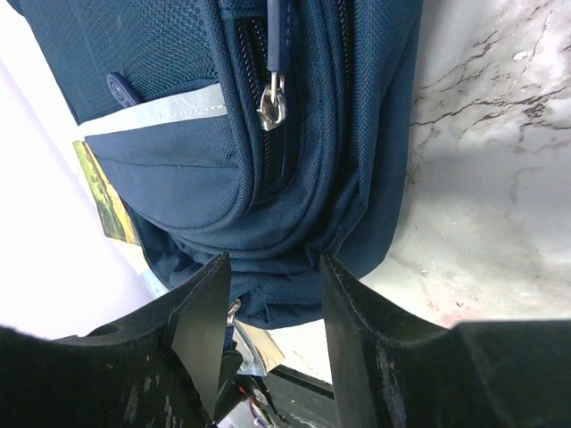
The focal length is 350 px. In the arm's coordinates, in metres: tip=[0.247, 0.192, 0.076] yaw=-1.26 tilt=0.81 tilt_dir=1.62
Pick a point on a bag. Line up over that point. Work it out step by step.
Bag: at (165, 80)
Where the gripper would land: (292, 249)
Gap right in the picture ≈ -0.056 m
Gap up in the picture ≈ 0.065 m
Picture right, in the arm's axes = (cos(yaw), sin(yaw)) = (cos(-1.26), sin(-1.26)) = (0.306, -0.952)
Picture up, in the arm's axes = (-sin(yaw), cos(yaw)) = (0.952, 0.306)
Move = gap right × picture right + gap up × picture up = -0.056 × (0.306, -0.952) + 0.065 × (0.952, 0.306) = (0.045, 0.073) m
Target = tip + move = (0.247, 0.192) + (0.045, 0.073) = (0.292, 0.265) m
Length of the move = √(0.045² + 0.073²) = 0.086 m
Lined up before moving (within 0.02 m)? 0.086 ≥ 0.02, so no
